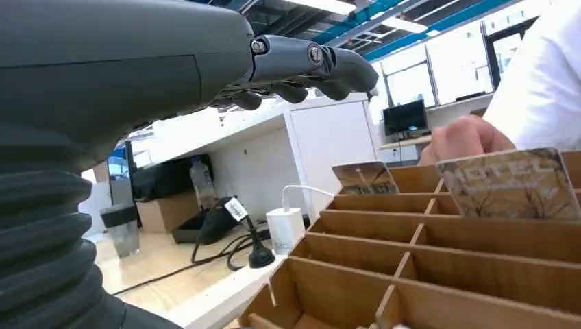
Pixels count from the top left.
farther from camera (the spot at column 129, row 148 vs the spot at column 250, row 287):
spot at column 129, row 148
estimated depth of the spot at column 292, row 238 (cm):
38
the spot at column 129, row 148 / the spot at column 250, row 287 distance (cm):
76
